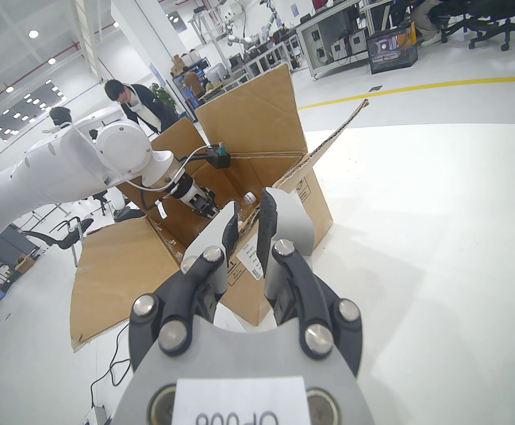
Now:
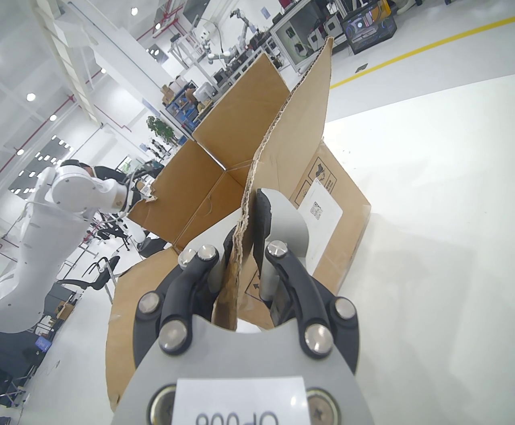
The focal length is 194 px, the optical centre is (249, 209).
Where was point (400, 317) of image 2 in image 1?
[376, 326]
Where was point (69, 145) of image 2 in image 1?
[62, 94]
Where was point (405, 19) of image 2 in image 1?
[427, 53]
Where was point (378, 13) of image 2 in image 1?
[404, 40]
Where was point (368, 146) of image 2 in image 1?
[373, 161]
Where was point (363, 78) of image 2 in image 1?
[375, 99]
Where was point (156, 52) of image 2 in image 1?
[175, 19]
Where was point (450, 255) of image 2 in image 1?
[433, 276]
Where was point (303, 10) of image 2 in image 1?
[333, 17]
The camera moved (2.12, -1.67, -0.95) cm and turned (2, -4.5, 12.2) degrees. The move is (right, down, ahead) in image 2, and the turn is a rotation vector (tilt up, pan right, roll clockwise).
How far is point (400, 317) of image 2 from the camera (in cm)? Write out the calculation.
In image 1: (376, 326)
Lens distortion: too large to triangulate
Depth ≈ 22.6 cm
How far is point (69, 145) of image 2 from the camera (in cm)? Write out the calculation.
In image 1: (62, 94)
Lens distortion: too large to triangulate
Depth ≈ 546.9 cm
